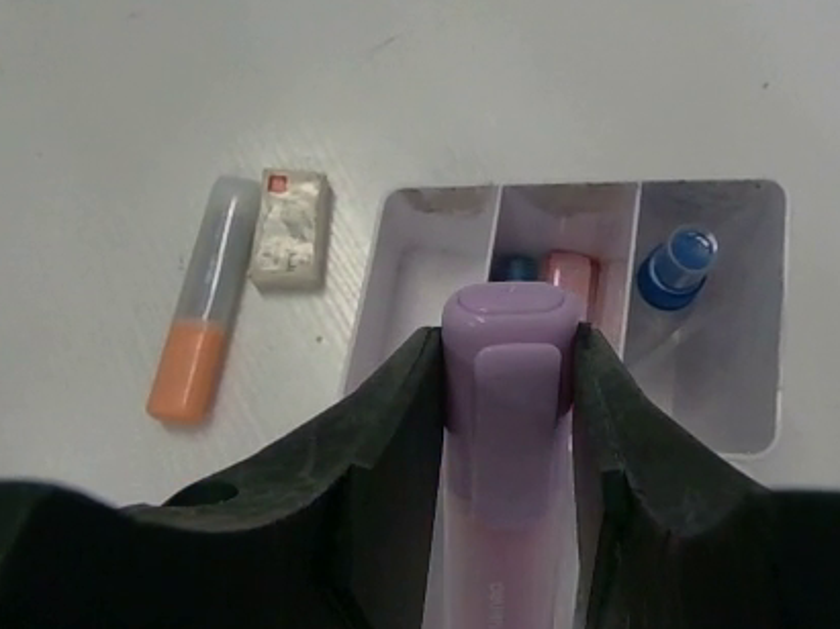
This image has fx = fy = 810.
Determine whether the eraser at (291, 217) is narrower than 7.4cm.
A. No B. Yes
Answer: B. Yes
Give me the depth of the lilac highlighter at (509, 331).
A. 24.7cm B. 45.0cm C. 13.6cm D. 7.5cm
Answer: C. 13.6cm
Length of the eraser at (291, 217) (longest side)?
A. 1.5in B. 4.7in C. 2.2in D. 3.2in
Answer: C. 2.2in
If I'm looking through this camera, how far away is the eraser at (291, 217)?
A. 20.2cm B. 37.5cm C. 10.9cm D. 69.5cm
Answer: B. 37.5cm
